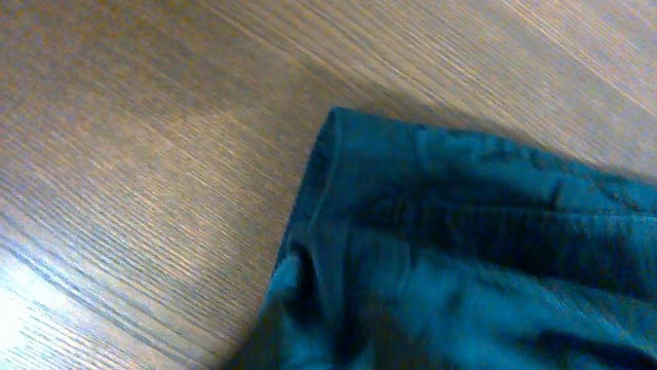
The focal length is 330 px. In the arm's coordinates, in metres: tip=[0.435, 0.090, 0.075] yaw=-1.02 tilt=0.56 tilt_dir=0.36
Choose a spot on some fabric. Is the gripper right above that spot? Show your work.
Fabric: at (468, 253)
Going straight down, the gripper lands at: (309, 264)
Offset right in the image ≈ 0.090 m
Offset up in the image ≈ 0.005 m
Image right, in the arm's axes = (cos(yaw), sin(yaw)) = (cos(-1.02), sin(-1.02)) = (0.523, -0.852)
Image up, in the arm's axes = (-sin(yaw), cos(yaw)) = (0.852, 0.523)
Move = offset right · image right + offset up · image up = 0.090 · (0.523, -0.852) + 0.005 · (0.852, 0.523) = (0.051, -0.074) m
New position = tip + move = (0.435, 0.090) + (0.051, -0.074) = (0.486, 0.016) m
Distance to move = √(0.051² + (-0.074)²) = 0.090 m
Lined up (within 0.02 m)? 0.090 ≥ 0.02, so no
